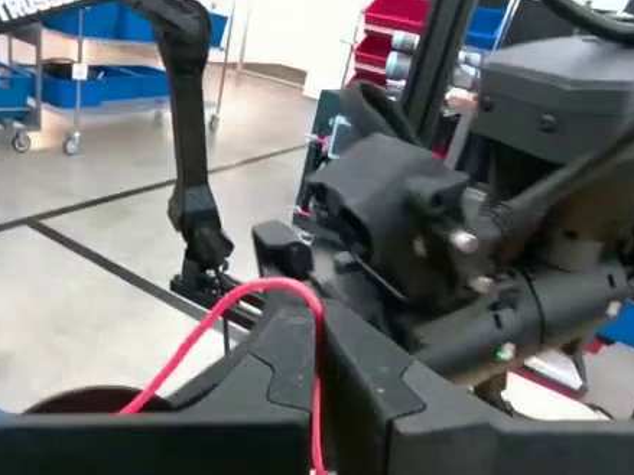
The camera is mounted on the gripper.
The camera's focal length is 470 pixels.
The camera depth at the surface at 71,358 is 150 centimeters.
In camera coordinates, the surface at 23,120 has a depth of 295 centimeters.
Of the two, the surface at 13,377 and the surface at 67,55, the one nearest the camera is the surface at 13,377.
